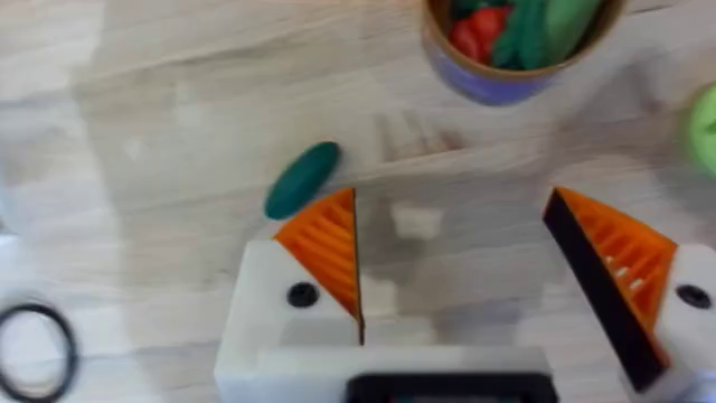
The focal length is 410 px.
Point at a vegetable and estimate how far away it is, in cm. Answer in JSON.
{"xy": [302, 178], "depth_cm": 36.3}
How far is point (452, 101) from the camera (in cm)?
39.0
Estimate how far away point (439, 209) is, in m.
0.376
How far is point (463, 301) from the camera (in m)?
0.362
